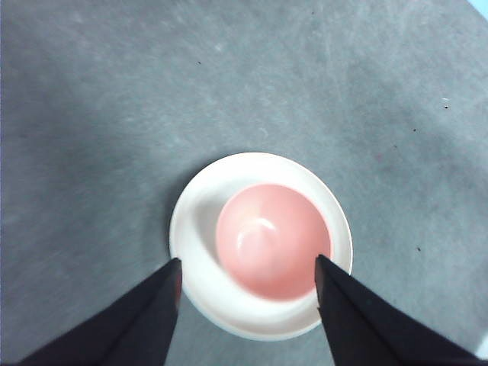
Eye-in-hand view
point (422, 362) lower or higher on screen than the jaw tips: Lower.
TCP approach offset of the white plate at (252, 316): 17.7 centimeters.
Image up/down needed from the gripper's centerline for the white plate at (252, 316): Down.
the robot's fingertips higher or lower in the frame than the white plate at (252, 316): Higher.
